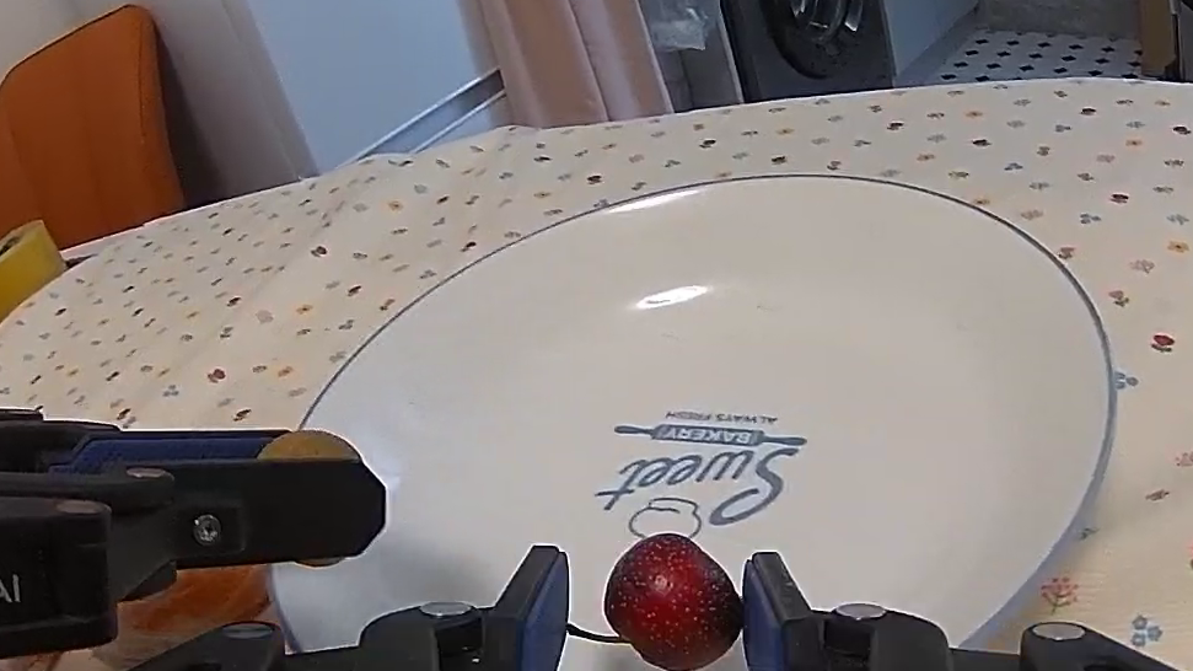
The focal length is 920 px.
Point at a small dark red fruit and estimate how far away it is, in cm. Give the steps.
Pixel: (672, 618)
Opposite edges: (649, 664), (701, 548)
Size in pixels = √((701 - 649)² + (664 - 548)²) = 127 px
Actual size ≈ 2.0 cm
Depth = focal length × actual size / size in pixels = 920 × 2.0 / 127 = 14.5 cm
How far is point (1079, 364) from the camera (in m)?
0.19
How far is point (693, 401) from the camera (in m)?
0.26
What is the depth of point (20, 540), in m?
0.09
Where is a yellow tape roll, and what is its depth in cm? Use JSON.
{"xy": [11, 272], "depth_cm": 51.0}
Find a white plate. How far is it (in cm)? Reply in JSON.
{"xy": [758, 302], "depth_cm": 27.9}
